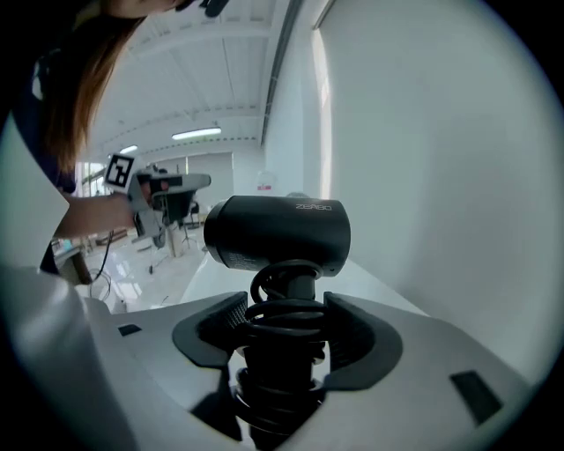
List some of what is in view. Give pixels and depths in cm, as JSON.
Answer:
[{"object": "black hair dryer", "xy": [277, 231], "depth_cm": 11.4}]

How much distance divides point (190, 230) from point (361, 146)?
4538 millimetres

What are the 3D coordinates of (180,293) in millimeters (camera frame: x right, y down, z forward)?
(-1657, 1077, 1686)

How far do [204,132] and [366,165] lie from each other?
3724 mm

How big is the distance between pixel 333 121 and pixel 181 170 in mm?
5783

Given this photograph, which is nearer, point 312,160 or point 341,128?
point 341,128

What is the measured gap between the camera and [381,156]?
0.41 m

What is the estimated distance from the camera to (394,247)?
38.6cm

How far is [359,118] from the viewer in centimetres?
47.1

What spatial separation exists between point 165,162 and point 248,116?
4182 mm

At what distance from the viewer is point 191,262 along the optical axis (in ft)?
7.91

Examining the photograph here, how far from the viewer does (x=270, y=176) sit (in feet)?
6.29

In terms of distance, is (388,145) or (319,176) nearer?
(388,145)

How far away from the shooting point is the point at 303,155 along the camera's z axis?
2.506 ft

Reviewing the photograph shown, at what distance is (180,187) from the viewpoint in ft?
0.61

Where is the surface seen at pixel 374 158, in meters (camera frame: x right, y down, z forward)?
(0.369, -0.274, 0.441)

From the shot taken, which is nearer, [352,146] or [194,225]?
[352,146]

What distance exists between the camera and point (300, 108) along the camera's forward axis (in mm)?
711
